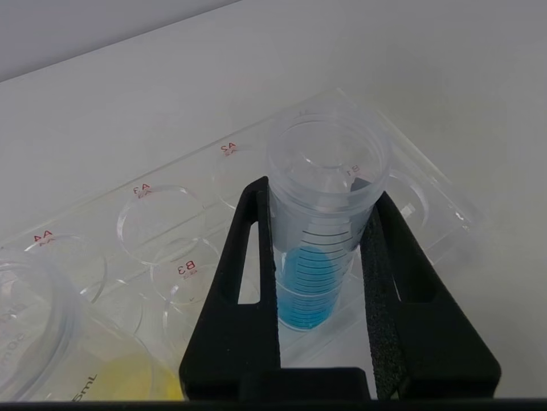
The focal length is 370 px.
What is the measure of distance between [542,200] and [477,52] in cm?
14.7

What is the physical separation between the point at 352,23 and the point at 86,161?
0.244m

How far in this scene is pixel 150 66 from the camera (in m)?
0.278

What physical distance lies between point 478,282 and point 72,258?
0.745ft

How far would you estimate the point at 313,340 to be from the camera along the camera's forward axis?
18.7 centimetres

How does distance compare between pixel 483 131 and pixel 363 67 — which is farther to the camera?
pixel 363 67

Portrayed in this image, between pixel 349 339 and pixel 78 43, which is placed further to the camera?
pixel 78 43

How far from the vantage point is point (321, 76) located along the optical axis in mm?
283

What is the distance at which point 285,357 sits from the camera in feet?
0.598

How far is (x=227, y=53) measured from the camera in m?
0.290

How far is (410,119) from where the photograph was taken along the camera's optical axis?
10.48 inches

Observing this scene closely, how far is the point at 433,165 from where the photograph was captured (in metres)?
0.246

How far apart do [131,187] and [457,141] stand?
223mm

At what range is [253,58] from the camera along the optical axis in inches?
11.36

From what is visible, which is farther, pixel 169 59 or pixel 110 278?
pixel 169 59

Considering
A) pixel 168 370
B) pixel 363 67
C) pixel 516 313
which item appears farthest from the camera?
pixel 363 67

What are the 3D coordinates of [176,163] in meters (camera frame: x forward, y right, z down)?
(0.237, -0.061, -0.027)

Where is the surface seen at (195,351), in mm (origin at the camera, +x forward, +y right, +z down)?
(71, -15, 28)

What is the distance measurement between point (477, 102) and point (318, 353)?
22.6 centimetres

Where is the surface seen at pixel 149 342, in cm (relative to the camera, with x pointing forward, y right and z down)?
(18.2, -6.1, 6.7)

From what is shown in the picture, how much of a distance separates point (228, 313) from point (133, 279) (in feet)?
0.453

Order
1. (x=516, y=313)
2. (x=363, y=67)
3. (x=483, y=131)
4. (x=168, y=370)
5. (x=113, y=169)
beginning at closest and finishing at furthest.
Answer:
(x=168, y=370), (x=516, y=313), (x=113, y=169), (x=483, y=131), (x=363, y=67)

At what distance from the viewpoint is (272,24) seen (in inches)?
12.24
